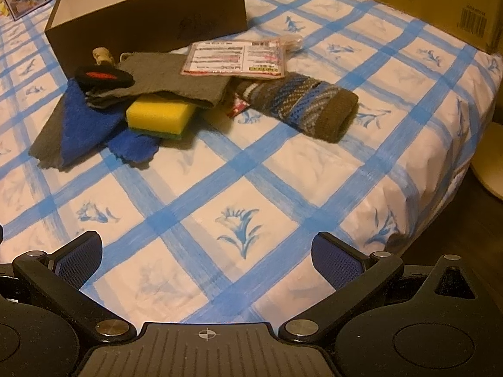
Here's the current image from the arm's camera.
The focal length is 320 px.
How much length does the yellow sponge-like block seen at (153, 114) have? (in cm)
Estimated 7.7 centimetres.
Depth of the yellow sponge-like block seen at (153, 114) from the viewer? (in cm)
The depth is 37.6 centimetres.
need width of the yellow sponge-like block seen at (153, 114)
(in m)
Close to 0.044 metres.
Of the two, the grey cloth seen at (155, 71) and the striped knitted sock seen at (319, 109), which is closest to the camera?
The striped knitted sock, by the look of it.
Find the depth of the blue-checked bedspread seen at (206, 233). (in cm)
Depth: 31.6 centimetres.
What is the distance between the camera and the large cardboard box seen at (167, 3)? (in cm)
Depth: 47.8 centimetres.
